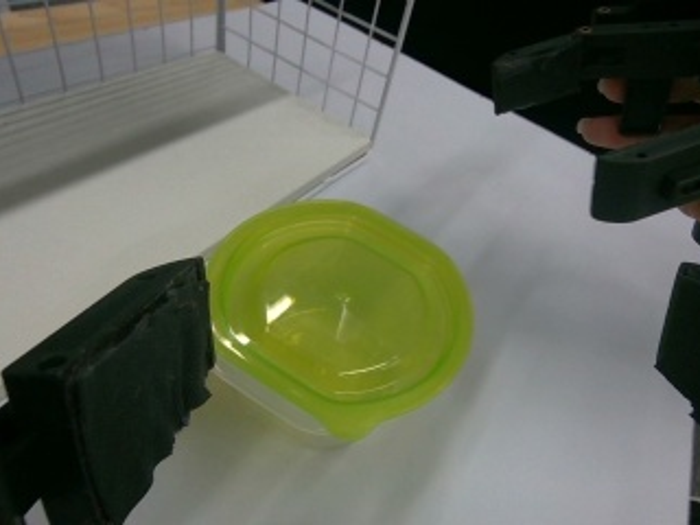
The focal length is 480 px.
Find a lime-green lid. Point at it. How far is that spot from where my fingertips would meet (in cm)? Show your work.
Where the fingertips would meet: pixel (432, 294), depth ≈ 11.4 cm
Lime-green lid: pixel (342, 309), depth ≈ 19.0 cm
Forward = object depth - fingertip depth = 19.0 - 11.4 = 7.6 cm
Right of the fingertips ≈ -2.9 cm
Down from the fingertips ≈ 1.1 cm
Distance = sqrt(forward^2 + right^2 + down^2) = sqrt(7.6^2 + (-2.9)^2 + 1.1^2) = 8.2 cm
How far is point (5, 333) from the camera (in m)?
0.187
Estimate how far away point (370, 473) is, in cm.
20.3
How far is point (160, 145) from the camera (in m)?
0.288
